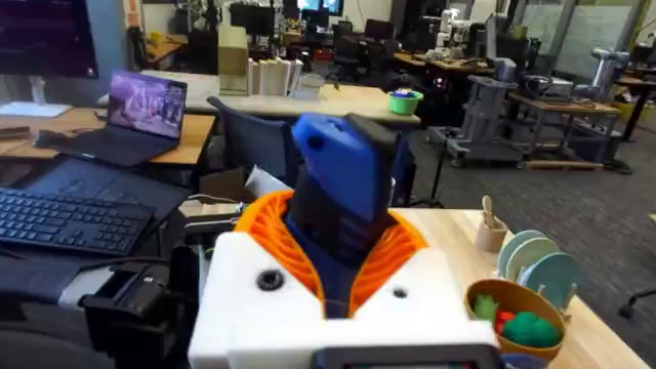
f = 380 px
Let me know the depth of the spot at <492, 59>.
4.25 m
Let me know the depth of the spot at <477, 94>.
4.10 m
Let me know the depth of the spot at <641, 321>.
2.03 m
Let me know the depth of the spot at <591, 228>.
2.99 m
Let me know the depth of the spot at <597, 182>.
3.95 m
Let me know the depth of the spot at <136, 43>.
2.86 m
